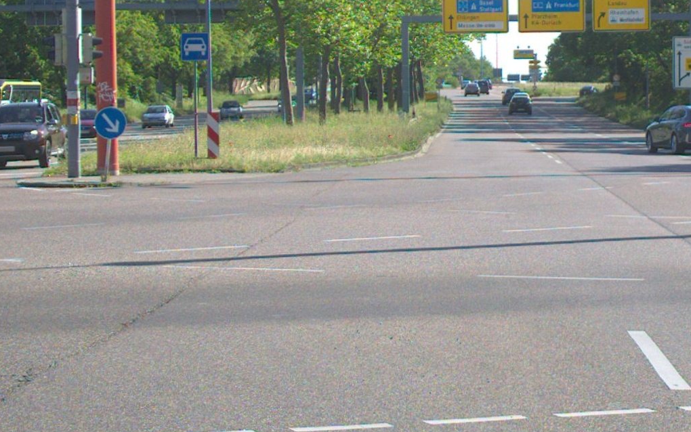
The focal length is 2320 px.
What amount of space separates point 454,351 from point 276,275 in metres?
6.20

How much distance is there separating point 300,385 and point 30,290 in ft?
22.2

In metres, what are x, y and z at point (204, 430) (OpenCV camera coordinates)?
(-0.67, 1.02, 11.20)

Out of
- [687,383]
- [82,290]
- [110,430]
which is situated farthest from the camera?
[82,290]

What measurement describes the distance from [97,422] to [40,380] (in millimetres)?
1604

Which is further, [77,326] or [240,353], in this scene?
[77,326]

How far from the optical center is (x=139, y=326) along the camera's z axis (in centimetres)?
1618

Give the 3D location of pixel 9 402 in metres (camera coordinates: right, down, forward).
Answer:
(-1.74, 0.96, 12.16)

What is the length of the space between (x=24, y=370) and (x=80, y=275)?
7044 millimetres

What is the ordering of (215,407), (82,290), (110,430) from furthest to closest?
(82,290) > (215,407) > (110,430)

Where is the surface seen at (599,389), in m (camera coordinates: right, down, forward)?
(1.37, 0.94, 12.57)

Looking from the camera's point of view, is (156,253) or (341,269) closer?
(341,269)

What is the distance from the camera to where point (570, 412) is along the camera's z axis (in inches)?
465

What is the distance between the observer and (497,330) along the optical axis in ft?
51.4

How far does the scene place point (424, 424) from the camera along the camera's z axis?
11410 millimetres

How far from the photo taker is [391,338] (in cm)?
1519

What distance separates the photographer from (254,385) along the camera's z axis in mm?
12868

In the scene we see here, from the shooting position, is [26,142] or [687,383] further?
[26,142]

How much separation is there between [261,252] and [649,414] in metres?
12.0

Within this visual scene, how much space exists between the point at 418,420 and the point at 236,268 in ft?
32.4

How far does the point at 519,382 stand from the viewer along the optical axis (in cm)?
1298

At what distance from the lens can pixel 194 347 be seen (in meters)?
14.7

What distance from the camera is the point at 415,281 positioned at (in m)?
19.8
